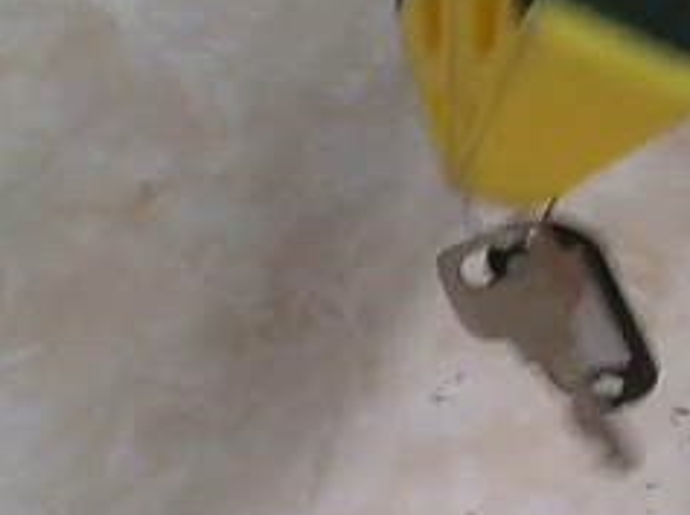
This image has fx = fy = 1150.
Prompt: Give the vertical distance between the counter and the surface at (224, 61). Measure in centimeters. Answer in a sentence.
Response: Relative to the counter, the height of the surface at (224, 61) is 0.0 cm.

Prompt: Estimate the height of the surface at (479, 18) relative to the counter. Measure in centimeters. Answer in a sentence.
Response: Relative to the counter, the height of the surface at (479, 18) is 18.0 cm.

